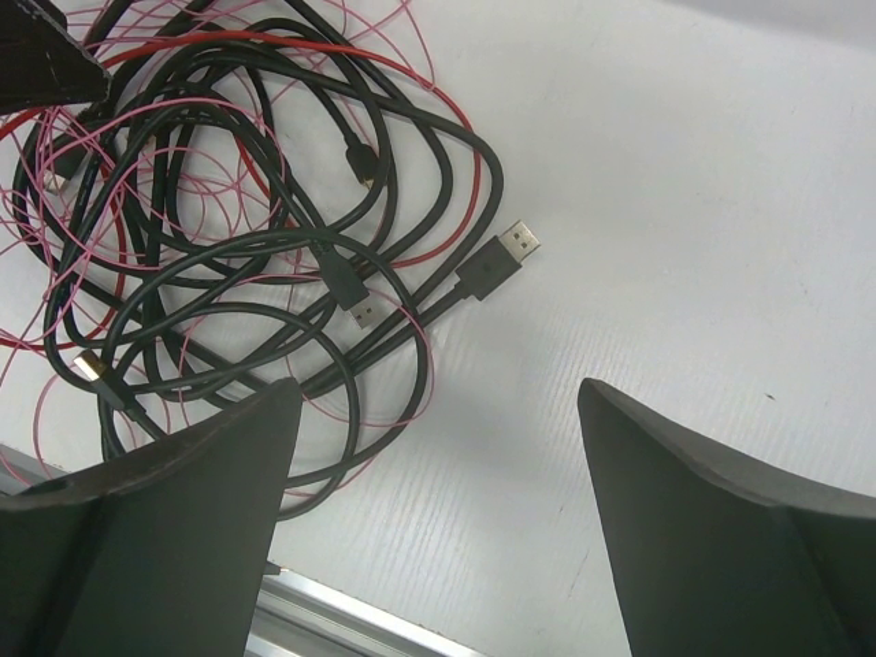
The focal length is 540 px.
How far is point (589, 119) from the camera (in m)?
0.285
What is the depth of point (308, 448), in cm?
29.2
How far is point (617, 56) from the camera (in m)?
0.285
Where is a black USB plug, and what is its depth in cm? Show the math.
Pixel: (494, 263)
Endpoints: (463, 289), (530, 232)
Size in the image = sqrt((530 - 463)^2 + (289 - 232)^2) = 88 px
True size ≈ 4.1 cm
Distance = focal length * true size / size in the image = 540 * 4.1 / 88 = 25.2 cm
